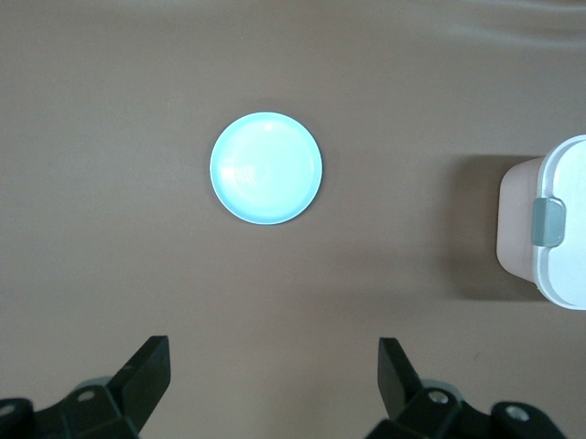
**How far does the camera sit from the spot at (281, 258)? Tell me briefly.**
It's about 61.6 cm away.

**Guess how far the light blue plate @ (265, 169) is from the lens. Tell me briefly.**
Looks like 59.8 cm.

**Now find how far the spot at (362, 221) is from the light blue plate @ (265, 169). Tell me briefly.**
Looks like 18.8 cm.

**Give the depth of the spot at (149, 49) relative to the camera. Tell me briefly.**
Maybe 58.9 cm.

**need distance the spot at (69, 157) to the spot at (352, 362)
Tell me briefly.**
Estimated: 60.5 cm.

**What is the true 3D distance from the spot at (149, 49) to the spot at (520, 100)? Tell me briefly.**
Approximately 64.1 cm.

